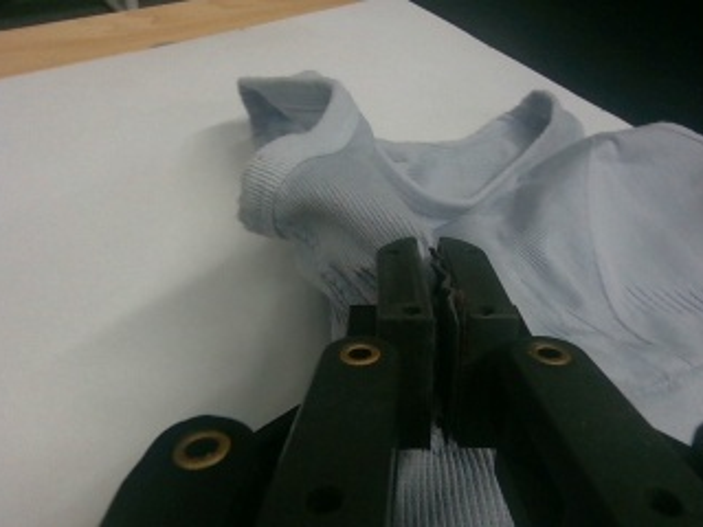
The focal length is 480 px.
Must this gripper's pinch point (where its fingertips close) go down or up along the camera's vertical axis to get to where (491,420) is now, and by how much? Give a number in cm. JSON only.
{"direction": "down", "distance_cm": 2.5}

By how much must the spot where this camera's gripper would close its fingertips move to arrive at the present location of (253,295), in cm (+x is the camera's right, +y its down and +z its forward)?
(-6.2, 1.3, 11.6)

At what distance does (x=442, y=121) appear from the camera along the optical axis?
0.355 m

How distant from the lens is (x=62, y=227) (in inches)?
9.22

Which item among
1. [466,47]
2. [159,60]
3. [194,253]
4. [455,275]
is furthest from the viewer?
[466,47]

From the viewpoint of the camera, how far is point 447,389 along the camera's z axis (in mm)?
87

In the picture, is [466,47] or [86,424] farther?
[466,47]

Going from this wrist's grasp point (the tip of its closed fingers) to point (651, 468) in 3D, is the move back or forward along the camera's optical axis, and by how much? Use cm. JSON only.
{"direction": "back", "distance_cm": 6.1}

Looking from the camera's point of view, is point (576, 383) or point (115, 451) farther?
point (115, 451)

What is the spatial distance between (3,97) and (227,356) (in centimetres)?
21.9

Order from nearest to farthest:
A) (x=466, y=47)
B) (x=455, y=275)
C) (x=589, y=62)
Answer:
(x=455, y=275) → (x=466, y=47) → (x=589, y=62)

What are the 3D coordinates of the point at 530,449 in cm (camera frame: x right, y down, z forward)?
(2.4, 2.5, 6.3)

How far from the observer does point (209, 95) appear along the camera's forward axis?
32.5 centimetres

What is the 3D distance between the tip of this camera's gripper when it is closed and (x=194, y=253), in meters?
0.157

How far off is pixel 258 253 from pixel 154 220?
0.055 meters

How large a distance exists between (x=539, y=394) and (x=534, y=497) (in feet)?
0.045

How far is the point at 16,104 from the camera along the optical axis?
28.7cm

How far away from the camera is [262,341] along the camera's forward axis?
21.1 centimetres

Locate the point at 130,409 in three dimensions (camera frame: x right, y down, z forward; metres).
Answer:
(-0.082, 0.055, 0.184)

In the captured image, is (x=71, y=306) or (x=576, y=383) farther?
(x=71, y=306)

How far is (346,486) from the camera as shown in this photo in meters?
0.051

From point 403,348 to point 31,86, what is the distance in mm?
321

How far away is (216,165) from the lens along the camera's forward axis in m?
0.281

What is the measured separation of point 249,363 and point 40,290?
0.095 m

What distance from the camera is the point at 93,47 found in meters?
0.378

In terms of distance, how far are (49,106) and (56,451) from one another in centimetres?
21.2

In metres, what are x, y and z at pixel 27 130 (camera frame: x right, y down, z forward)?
(-0.178, -0.073, 0.274)
